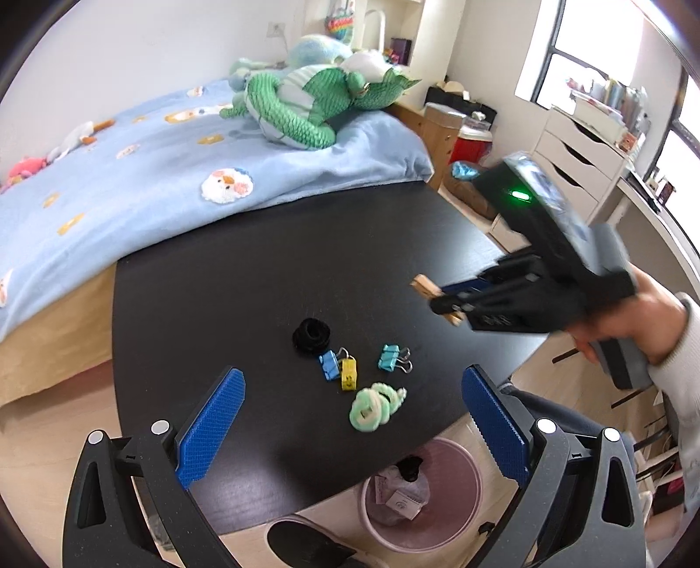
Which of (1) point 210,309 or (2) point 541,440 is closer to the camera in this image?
(2) point 541,440

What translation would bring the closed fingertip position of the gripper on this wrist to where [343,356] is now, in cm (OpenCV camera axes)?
(-0.9, 2.6, 13.5)

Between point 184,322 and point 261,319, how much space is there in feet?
0.300

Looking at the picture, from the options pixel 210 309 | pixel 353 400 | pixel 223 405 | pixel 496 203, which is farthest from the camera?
pixel 210 309

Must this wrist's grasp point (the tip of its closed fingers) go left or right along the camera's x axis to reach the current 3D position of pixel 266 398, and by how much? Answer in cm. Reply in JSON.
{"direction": "left", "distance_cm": 8.0}

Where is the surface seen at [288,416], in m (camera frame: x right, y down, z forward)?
(-0.058, 0.109, 0.221)

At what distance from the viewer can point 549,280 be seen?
12.8cm

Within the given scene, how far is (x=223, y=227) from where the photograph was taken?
1.166 feet

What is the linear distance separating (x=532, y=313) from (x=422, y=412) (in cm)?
15.5

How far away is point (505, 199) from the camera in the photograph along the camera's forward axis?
12.2 cm

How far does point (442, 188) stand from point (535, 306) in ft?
4.477

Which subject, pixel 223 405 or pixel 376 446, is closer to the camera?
pixel 223 405

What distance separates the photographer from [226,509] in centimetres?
15.6

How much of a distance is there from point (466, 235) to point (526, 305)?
32.6 centimetres

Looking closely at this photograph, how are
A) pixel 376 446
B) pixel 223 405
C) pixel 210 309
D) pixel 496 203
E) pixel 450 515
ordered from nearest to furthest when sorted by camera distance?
pixel 223 405 < pixel 496 203 < pixel 376 446 < pixel 210 309 < pixel 450 515

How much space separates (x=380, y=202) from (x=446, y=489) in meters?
0.568

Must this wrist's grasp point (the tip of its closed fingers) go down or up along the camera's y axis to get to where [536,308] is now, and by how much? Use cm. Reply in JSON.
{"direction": "up", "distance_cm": 2.8}

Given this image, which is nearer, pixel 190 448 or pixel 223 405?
pixel 190 448

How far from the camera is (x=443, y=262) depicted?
371 mm

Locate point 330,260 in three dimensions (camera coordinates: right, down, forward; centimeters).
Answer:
(-2.9, -4.5, 34.1)

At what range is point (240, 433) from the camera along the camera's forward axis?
0.202m

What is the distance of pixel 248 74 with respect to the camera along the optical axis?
44.3cm

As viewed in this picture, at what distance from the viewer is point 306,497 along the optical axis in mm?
178

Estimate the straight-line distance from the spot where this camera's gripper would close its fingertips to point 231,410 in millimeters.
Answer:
62

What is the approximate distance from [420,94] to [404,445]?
1.839 m

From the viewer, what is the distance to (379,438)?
0.219 metres

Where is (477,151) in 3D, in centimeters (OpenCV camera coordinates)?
(79.3, -91.6, 140.1)
